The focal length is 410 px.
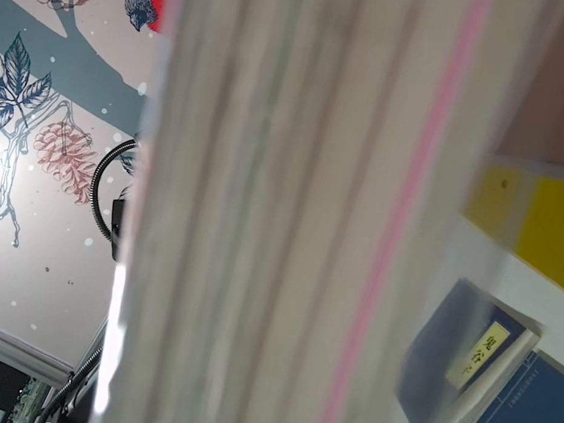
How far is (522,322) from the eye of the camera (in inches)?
24.07

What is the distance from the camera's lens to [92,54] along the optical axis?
70.1cm

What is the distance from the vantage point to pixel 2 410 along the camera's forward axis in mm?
873

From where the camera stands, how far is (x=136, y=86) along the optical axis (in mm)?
743

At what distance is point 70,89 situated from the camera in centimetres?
70.4

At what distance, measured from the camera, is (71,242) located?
30.73 inches

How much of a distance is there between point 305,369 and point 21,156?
2.695 ft

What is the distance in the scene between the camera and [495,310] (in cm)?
62.7

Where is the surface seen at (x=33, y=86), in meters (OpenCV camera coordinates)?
(-0.470, -0.220, 0.680)

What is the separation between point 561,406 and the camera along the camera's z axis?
52.9 centimetres

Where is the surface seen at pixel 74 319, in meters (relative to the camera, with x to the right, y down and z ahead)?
(-0.437, 0.214, 0.824)

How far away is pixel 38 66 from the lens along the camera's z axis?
67.3cm

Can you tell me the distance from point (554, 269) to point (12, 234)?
820mm

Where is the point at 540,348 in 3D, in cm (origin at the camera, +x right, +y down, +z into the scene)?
(28.8, 14.2, 58.3)
